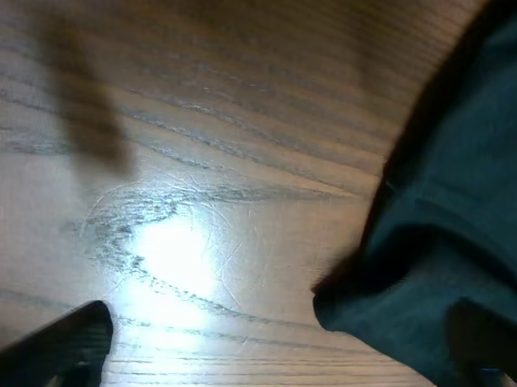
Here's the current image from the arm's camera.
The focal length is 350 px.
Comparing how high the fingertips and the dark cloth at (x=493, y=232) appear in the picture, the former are lower.
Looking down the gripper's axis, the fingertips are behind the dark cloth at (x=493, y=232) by 9.0cm.
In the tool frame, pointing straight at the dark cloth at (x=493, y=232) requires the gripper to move down.
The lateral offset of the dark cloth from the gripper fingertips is 11.7cm to the right.
